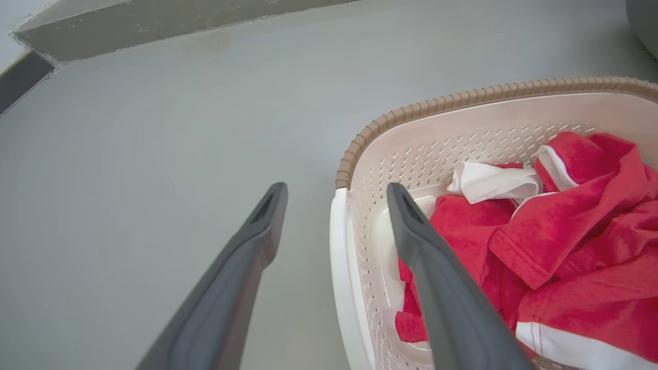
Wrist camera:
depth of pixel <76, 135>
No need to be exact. 523 mm
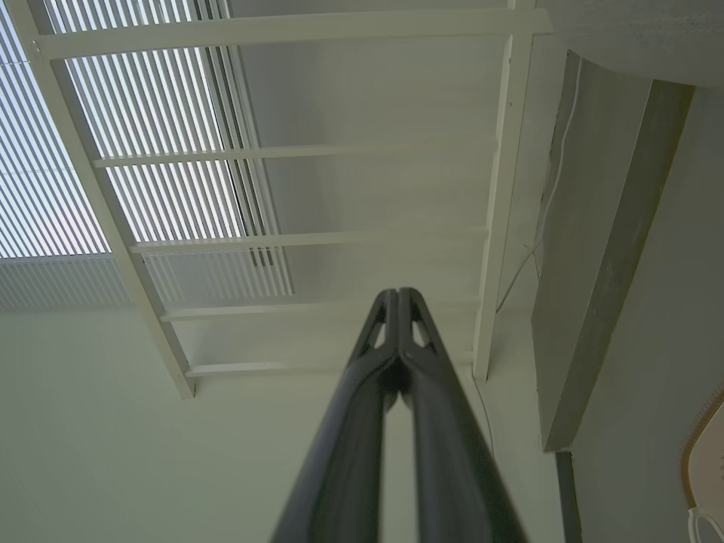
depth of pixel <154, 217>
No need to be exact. 871 mm
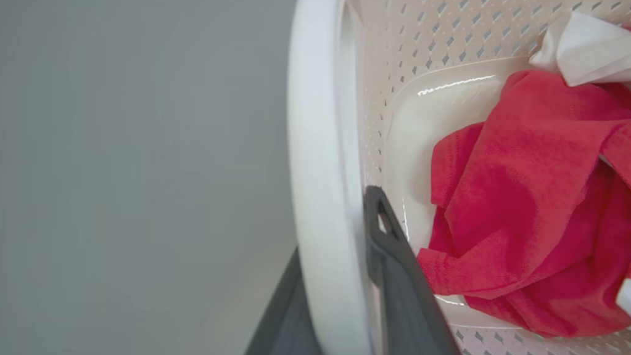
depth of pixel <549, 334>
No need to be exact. 151 mm
